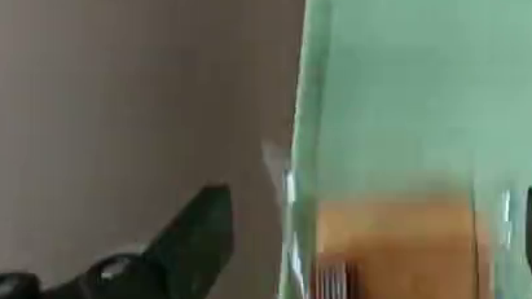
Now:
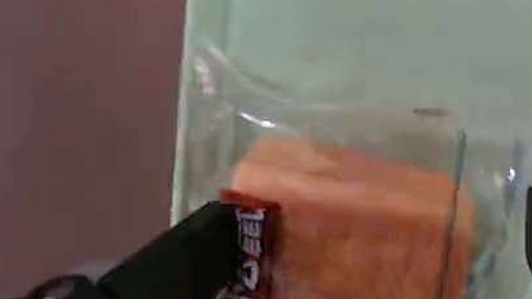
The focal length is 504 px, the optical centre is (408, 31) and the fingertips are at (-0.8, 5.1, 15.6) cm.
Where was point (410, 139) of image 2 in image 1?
[435, 183]
